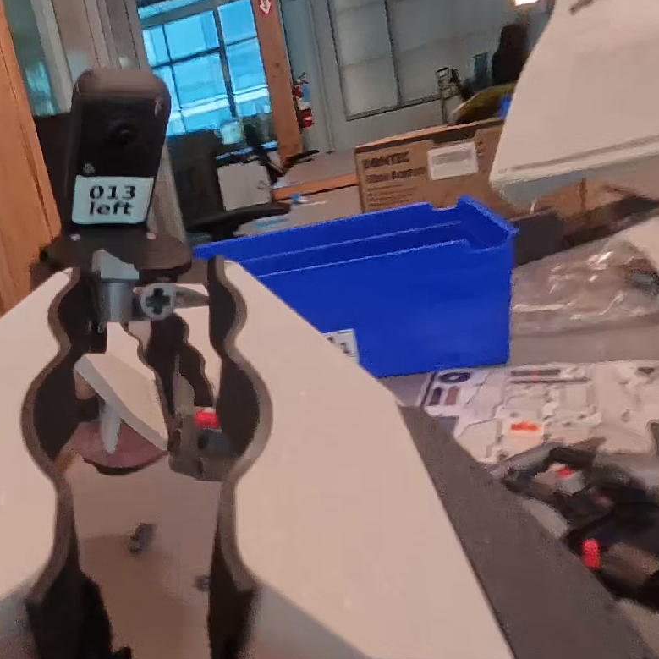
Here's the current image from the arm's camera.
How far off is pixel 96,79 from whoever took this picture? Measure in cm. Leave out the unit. 28.6
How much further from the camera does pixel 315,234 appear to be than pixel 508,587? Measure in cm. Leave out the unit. 65.9
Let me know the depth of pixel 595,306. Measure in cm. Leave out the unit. 61.5
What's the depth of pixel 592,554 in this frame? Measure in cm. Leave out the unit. 26.9
